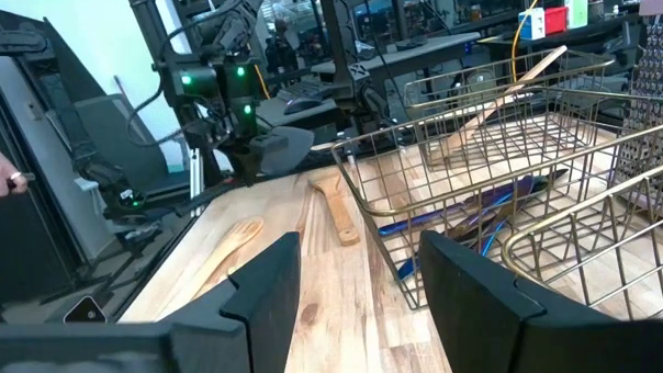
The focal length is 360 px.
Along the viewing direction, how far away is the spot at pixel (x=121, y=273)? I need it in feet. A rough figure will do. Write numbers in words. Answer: nine feet
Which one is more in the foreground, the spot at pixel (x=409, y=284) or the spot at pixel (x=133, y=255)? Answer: the spot at pixel (x=409, y=284)
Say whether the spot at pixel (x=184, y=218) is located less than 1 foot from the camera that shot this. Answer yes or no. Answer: no
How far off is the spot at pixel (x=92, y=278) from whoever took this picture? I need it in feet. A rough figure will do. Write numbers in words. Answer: nine feet
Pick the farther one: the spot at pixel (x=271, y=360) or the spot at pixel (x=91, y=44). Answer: the spot at pixel (x=91, y=44)
